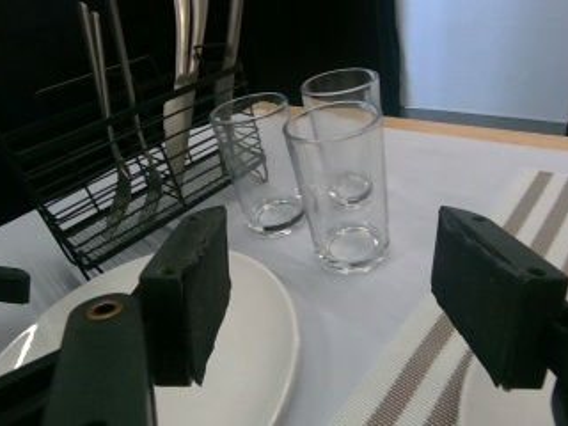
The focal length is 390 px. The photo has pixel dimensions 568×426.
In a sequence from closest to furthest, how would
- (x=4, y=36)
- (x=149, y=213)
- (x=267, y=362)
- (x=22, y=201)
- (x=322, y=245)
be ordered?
(x=267, y=362)
(x=322, y=245)
(x=149, y=213)
(x=4, y=36)
(x=22, y=201)

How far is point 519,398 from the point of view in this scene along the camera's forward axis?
0.593 ft

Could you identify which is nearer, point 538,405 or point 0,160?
point 538,405

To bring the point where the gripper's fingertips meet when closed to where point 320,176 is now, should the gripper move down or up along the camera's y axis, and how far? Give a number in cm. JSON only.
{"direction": "up", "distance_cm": 3.1}

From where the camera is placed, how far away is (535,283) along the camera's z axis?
67 mm

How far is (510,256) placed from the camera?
0.074 metres

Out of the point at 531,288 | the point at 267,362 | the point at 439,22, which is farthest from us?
the point at 439,22

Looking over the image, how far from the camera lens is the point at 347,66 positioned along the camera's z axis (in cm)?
147.2

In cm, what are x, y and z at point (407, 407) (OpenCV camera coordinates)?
(6.3, 9.8, 19.2)

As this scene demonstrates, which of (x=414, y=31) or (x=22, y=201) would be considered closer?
(x=22, y=201)

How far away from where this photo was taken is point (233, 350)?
0.795 feet

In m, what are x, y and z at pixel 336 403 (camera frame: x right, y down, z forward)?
(0.028, 0.102, 0.204)

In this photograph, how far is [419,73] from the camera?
185.3 cm

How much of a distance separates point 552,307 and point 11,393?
9.2 cm

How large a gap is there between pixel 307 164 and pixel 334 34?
1.350m

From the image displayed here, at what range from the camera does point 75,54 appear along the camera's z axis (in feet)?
3.545

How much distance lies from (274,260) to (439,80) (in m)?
1.789

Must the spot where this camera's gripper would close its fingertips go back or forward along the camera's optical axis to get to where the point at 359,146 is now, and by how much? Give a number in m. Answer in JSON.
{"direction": "forward", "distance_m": 0.114}

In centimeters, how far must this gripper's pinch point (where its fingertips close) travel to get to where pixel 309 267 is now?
18.9

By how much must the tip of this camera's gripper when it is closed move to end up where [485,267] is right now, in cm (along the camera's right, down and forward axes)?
(2.9, 0.3, -3.5)

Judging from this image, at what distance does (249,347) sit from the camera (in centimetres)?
23.9

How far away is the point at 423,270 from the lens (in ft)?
0.878

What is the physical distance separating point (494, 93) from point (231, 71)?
166.3 centimetres

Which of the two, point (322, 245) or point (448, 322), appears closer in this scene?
point (448, 322)

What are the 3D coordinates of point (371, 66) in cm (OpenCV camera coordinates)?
(32.8, -54.5, 141.8)

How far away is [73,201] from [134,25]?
2.860ft

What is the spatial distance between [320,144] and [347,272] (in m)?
0.103
